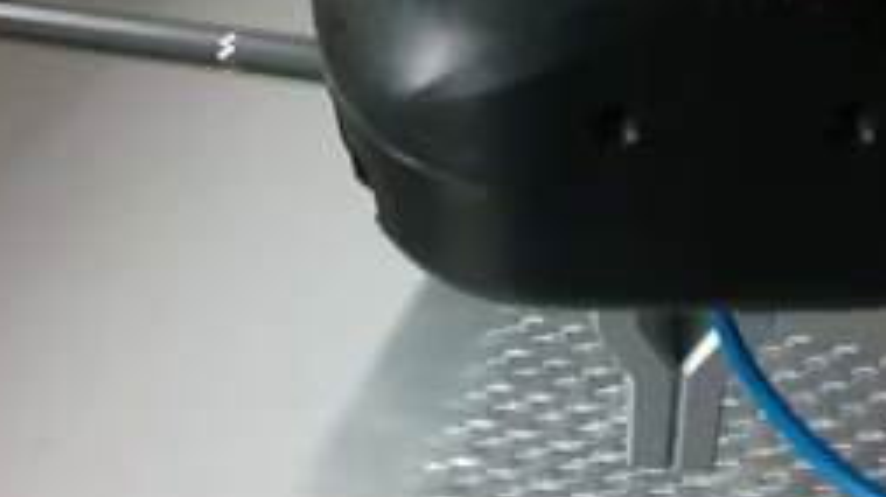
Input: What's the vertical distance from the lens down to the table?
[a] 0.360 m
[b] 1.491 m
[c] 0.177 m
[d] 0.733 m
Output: [a]
